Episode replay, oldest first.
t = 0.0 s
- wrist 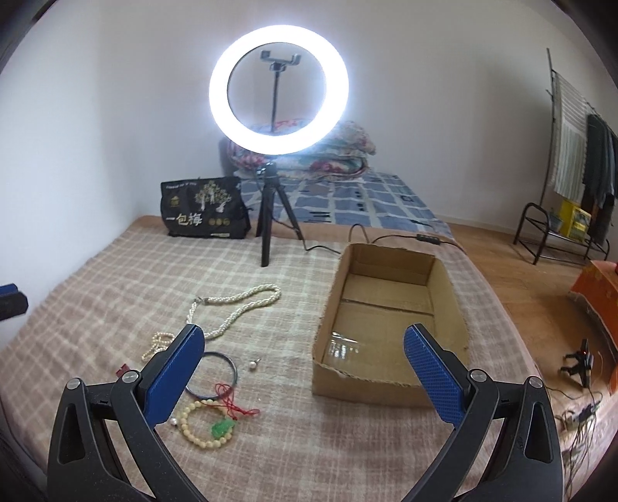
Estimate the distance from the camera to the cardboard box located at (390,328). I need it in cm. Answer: 31.2
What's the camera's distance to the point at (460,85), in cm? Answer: 105.8
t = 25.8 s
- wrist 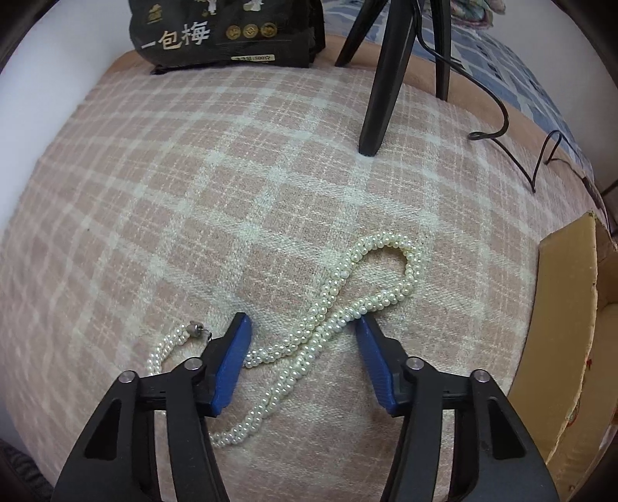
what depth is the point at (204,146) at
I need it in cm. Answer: 13.8
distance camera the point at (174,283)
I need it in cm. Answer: 11.1
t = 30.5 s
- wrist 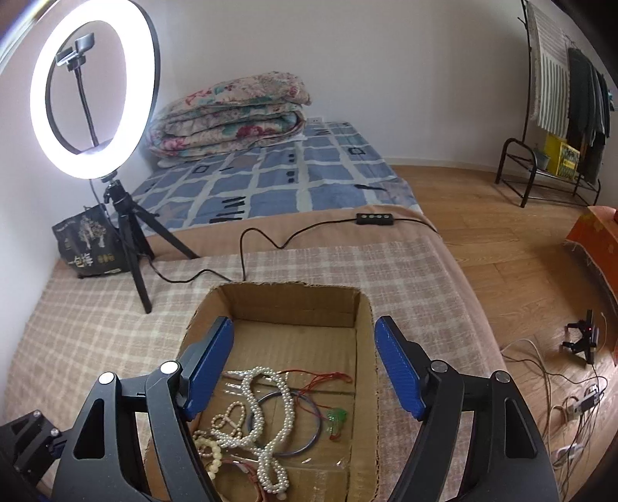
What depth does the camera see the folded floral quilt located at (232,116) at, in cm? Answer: 81.8
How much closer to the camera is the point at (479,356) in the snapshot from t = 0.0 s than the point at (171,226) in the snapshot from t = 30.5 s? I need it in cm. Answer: 25.8
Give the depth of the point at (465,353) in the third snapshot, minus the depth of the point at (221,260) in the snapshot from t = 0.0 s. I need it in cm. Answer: -26.8
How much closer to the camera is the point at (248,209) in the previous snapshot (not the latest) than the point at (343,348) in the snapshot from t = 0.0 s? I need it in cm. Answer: 16.3
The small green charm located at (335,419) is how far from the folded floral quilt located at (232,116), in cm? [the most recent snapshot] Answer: 101.6
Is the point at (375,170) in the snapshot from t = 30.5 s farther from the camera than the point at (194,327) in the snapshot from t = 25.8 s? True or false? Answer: True
